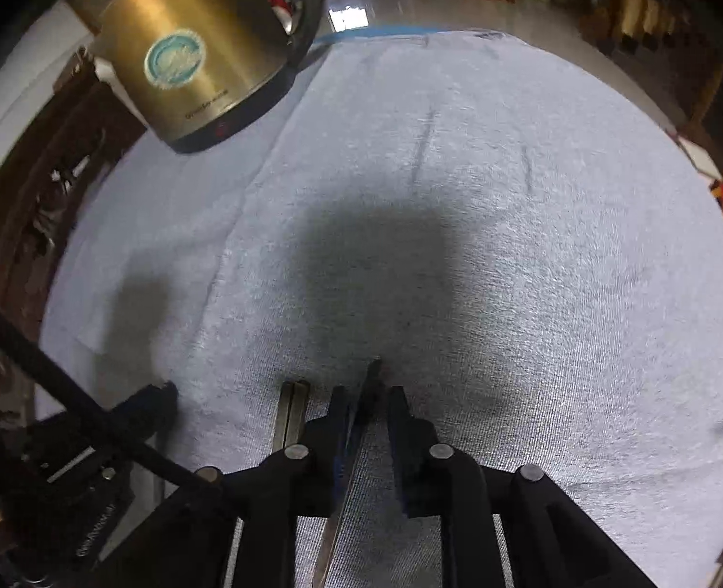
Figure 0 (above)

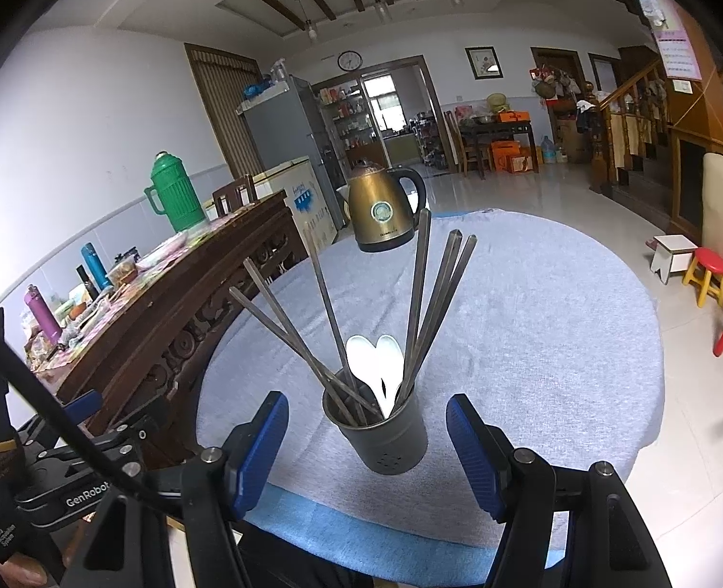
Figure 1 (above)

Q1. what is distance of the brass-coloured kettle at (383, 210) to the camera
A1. 68 centimetres.

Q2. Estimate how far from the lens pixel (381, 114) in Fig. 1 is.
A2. 406 centimetres.

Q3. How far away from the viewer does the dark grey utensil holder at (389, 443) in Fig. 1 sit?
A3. 22 centimetres.

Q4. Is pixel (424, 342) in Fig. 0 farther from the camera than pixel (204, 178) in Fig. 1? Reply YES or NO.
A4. NO.

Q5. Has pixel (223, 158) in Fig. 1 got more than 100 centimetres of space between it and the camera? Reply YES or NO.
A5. YES.

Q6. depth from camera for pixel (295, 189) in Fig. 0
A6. 17 centimetres.

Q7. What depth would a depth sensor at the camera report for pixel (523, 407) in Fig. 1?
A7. 26 centimetres.

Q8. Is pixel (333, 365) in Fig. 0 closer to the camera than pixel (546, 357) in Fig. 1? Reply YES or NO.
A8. YES.

